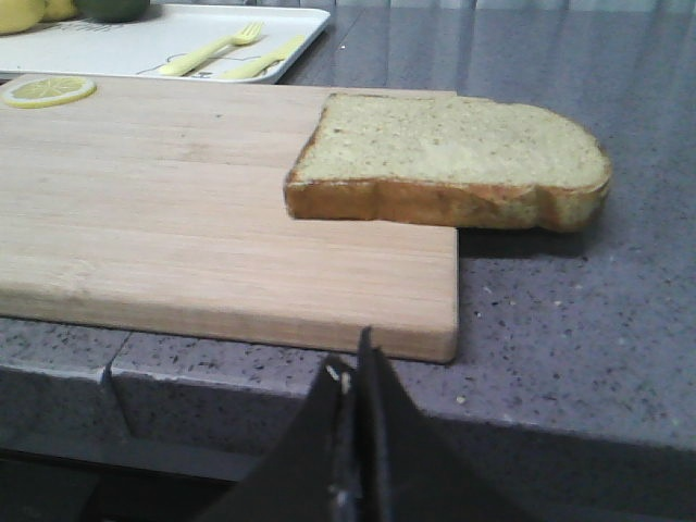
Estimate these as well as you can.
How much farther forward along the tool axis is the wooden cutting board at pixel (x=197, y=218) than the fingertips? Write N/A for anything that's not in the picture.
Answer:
The wooden cutting board at pixel (x=197, y=218): 5.1 inches.
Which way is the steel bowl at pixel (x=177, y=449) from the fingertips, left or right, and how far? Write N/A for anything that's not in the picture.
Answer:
N/A
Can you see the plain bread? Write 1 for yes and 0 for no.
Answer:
1
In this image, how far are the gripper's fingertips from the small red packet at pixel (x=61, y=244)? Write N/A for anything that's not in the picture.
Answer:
N/A
